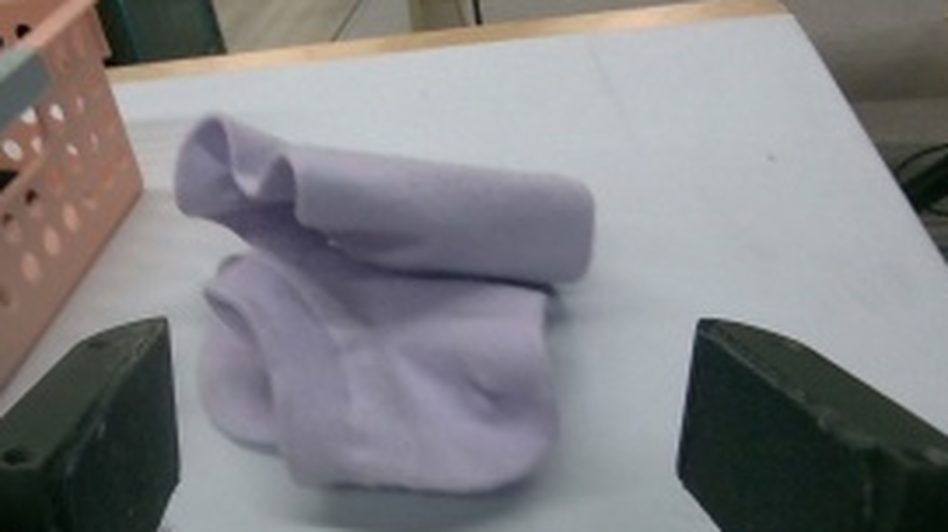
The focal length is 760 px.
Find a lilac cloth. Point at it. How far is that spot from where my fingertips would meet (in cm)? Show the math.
Where the fingertips would meet: at (429, 372), depth ~ 11.2 cm
Lilac cloth: at (372, 355), depth ~ 20.8 cm
Ahead = object depth - fingertip depth = 20.8 - 11.2 = 9.6 cm
Right of the fingertips ~ -0.8 cm
Down from the fingertips ~ 0.1 cm
Straight-line distance = sqrt(ahead**2 + right**2 + down**2) = sqrt(9.6**2 + (-0.8)**2 + 0.1**2) = 9.6 cm
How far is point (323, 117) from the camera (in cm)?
35.4
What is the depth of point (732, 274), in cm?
21.9
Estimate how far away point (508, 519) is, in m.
0.172
